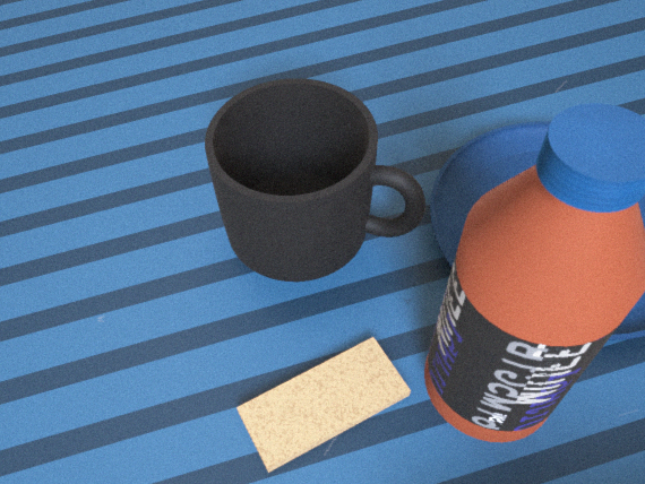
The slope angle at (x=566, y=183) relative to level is 90°.
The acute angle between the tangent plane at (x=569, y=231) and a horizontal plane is 62°.
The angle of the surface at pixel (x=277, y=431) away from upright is 90°.
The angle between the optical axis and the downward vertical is 35°.
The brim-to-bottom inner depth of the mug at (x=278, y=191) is 6.9 cm.
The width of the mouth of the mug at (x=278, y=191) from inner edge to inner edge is 7.7 cm.
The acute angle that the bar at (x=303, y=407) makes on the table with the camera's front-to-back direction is 61°.
